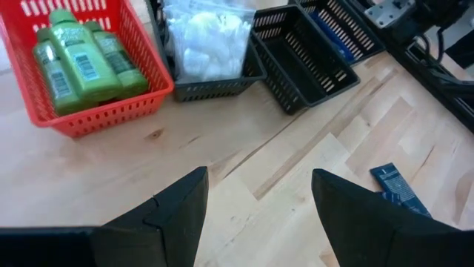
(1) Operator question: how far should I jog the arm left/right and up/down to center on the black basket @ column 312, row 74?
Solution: right by 10.4 cm and up by 1.7 cm
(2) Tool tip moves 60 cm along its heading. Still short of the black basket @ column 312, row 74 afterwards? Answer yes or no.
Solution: no
